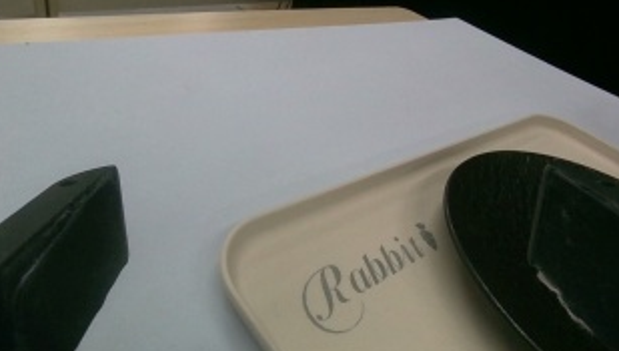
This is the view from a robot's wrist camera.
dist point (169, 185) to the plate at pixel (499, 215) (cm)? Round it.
The Euclidean distance from point (169, 185) to the plate at pixel (499, 215) measures 19 centimeters.
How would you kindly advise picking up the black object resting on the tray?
Please grip it gently by its rim and lift it slowly, keeping it steady so it doesn't slip or knock the tray.
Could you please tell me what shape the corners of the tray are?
The corners of the tray are rounded.
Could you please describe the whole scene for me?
A cream-coloured tray with raised edges and printed lettering rests on a pale, flat surface, with a dark object on top of it. Two dark gripper fingers reach in from the left and right sides. Some light wood and a very dark area can be seen in the background.
